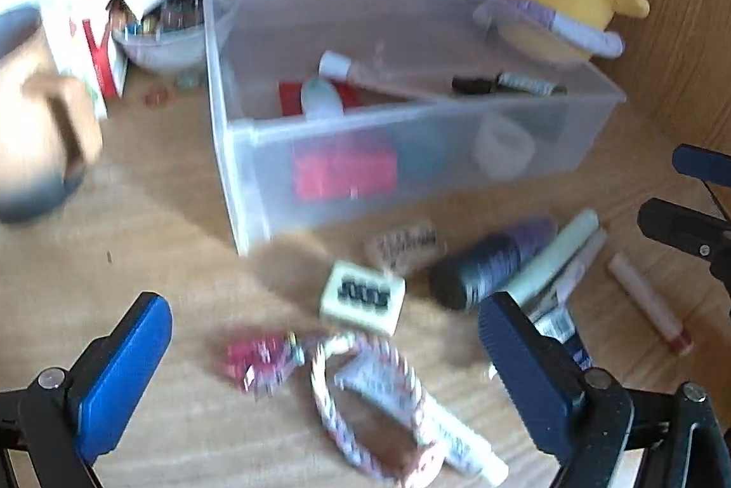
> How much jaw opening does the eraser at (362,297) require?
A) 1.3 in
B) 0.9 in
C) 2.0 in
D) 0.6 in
A) 1.3 in
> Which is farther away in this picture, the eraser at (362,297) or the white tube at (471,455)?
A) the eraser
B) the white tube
A) the eraser
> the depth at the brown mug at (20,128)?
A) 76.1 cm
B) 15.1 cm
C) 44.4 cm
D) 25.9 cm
B) 15.1 cm
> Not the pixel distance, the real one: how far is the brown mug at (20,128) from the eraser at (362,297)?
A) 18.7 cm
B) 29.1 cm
A) 18.7 cm
